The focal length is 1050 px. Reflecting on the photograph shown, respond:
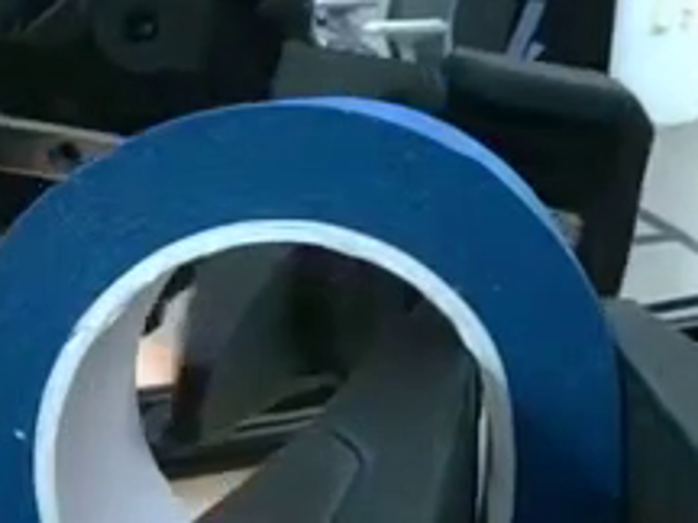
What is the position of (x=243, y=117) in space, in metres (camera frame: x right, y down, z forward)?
(-0.009, -0.013, 0.091)

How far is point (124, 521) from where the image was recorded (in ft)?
0.369

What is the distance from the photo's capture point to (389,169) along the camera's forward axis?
0.297ft

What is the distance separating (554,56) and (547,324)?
0.494 meters

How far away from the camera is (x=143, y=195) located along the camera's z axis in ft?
0.306

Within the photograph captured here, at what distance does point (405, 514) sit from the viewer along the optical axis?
65mm

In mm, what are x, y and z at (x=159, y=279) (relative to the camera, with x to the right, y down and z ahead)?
(-18, 1, 103)

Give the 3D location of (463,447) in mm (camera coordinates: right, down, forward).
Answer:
(9, 14, 80)

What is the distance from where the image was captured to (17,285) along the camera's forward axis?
0.317 ft

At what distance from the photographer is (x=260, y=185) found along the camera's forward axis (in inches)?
3.62

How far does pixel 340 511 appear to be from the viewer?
66mm

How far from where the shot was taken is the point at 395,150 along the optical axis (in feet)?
0.296

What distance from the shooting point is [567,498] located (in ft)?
0.303
